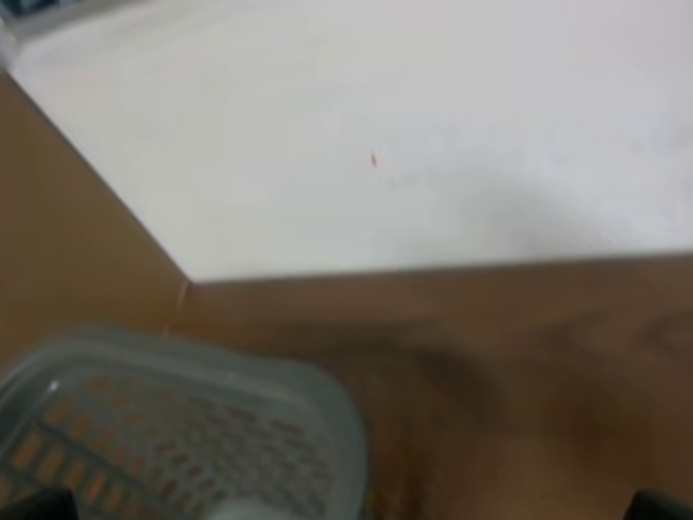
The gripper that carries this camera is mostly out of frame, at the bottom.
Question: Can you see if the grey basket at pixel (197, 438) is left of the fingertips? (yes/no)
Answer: Yes.

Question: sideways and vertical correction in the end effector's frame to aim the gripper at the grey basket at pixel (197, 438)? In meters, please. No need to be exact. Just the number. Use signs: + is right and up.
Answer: [-0.12, -0.22]

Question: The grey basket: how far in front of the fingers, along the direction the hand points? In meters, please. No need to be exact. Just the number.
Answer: 0.30

